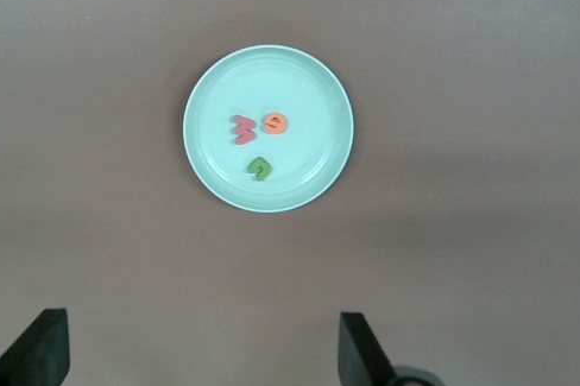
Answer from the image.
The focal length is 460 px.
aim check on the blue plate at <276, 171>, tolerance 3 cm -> No
